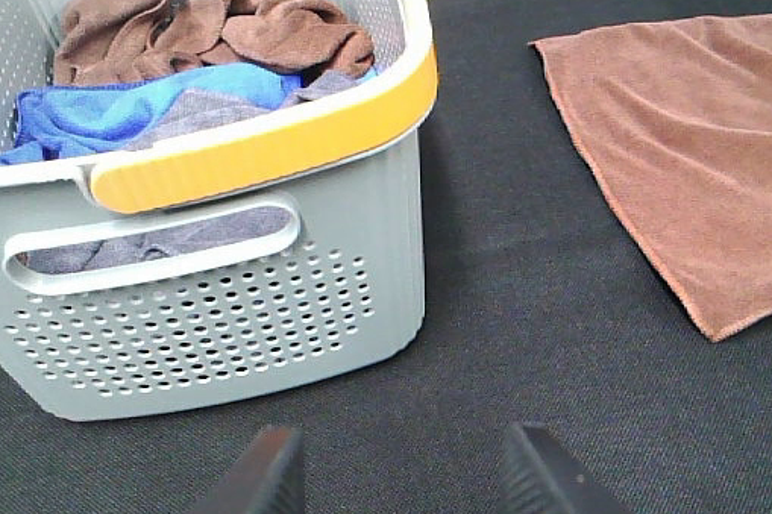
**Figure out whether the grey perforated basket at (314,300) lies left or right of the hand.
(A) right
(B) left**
B

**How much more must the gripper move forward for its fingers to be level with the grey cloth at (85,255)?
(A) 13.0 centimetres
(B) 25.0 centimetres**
B

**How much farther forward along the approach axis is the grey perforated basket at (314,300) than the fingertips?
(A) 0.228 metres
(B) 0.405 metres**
A

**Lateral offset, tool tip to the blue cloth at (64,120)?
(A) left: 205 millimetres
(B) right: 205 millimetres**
A

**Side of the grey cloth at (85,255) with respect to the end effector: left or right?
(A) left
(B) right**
A

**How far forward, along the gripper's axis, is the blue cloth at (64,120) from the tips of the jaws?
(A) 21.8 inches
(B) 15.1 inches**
B

